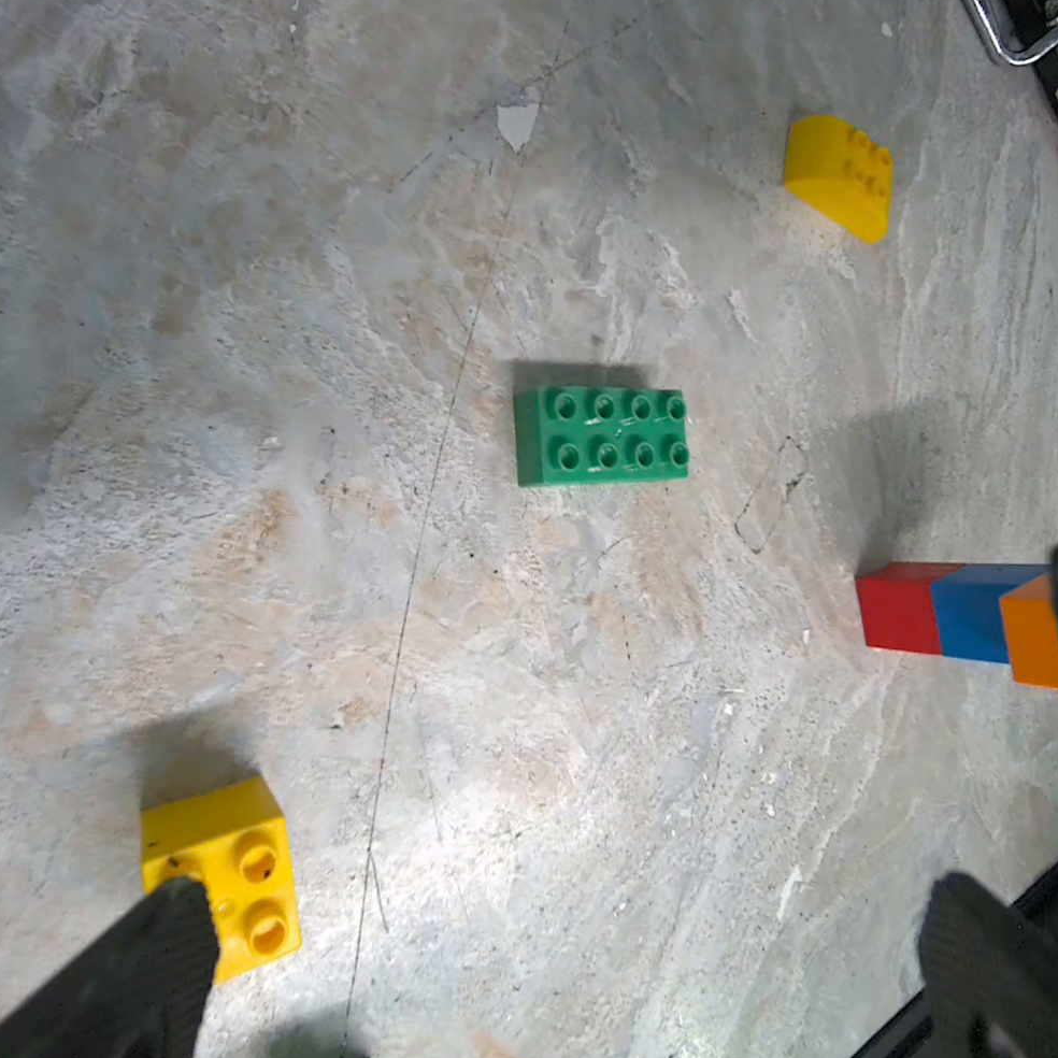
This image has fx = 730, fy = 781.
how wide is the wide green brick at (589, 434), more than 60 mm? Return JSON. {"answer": false}
